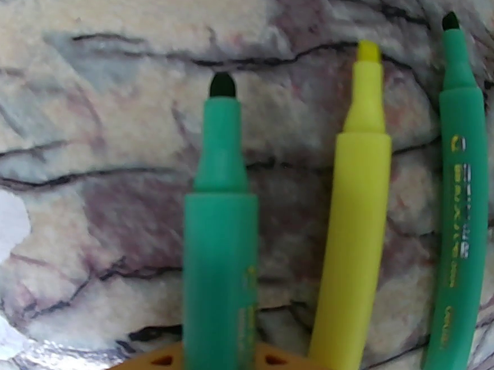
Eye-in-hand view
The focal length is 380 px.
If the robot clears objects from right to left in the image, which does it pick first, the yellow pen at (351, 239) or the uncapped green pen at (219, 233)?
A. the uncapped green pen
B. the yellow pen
B
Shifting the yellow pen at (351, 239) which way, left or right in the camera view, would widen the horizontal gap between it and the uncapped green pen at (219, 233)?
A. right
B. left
A
